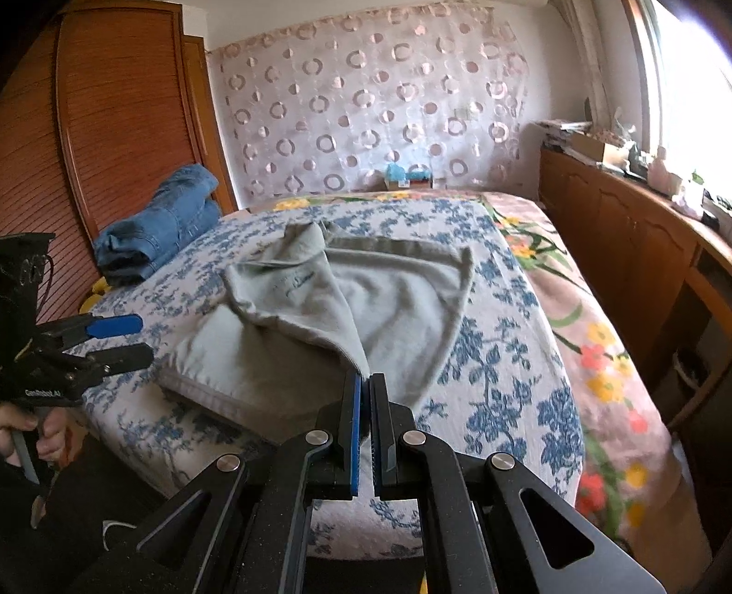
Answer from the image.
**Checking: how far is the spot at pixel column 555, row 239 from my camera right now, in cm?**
approximately 87.7 cm

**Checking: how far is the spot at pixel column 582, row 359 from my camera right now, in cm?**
approximately 44.1 cm

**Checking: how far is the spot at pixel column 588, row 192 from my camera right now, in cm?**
approximately 119.6 cm

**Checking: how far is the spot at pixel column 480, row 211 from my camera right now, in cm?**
approximately 41.9 cm

